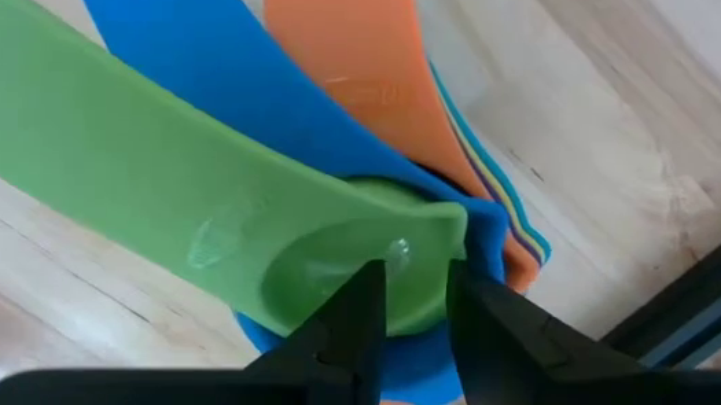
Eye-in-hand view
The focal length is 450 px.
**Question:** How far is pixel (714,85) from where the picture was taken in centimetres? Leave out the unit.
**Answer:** 15.3

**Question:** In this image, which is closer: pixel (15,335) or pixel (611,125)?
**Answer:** pixel (611,125)

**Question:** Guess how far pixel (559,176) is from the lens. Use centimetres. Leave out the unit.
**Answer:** 16.7

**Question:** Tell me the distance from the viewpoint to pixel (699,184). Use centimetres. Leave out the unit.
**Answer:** 16.6

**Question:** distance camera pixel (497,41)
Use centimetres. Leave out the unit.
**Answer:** 15.1

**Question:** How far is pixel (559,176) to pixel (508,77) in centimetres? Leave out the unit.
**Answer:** 4.3

